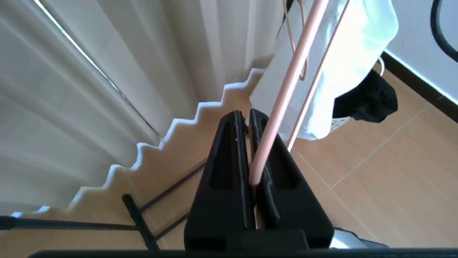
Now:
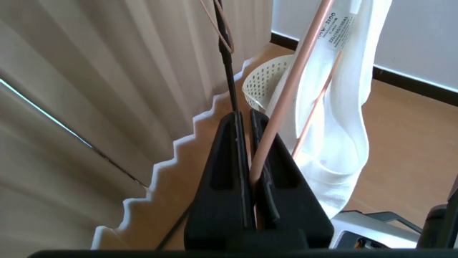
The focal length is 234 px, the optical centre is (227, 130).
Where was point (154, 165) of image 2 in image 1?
[174, 120]
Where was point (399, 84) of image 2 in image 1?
[455, 116]
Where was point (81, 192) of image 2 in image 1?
[103, 130]
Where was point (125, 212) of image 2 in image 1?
[138, 154]
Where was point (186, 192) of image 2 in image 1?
[197, 154]
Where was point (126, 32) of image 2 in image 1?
out of view
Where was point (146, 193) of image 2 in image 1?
[159, 143]
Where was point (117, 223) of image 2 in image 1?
[130, 163]
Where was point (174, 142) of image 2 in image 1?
[199, 103]
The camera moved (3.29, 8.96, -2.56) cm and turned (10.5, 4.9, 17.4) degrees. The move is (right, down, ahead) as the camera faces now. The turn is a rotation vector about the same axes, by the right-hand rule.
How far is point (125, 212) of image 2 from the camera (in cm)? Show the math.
Match in image 1: (138, 154)
Lens distortion: small
With the camera's turn undone = (138, 154) rotated by (-10.5, -4.9, -17.4) degrees = (129, 231)
Shift in y = 231 − 212 = 19 px
Pixels from centre = 231 − 130 = 101 px
Depth = (focal length × move down − pixels from centre × move ahead) ÷ shift = (234 × 8.96 − 101 × (-2.56)) ÷ 19 = (2096.64 − (-258.56)) ÷ 19 = 2355.2 ÷ 19 = 124.0 cm
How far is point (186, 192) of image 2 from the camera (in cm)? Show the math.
Match in image 1: (197, 154)
Lens distortion: small
With the camera's turn undone = (197, 154) rotated by (-10.5, -4.9, -17.4) degrees = (191, 210)
Shift in y = 210 − 192 = 18 px
Pixels from centre = 210 − 130 = 80 px
Depth = (focal length × move down − pixels from centre × move ahead) ÷ shift = (234 × 8.96 − 80 × (-2.56)) ÷ 18 = (2096.64 − (-204.8)) ÷ 18 = 2301.44 ÷ 18 = 127.9 cm
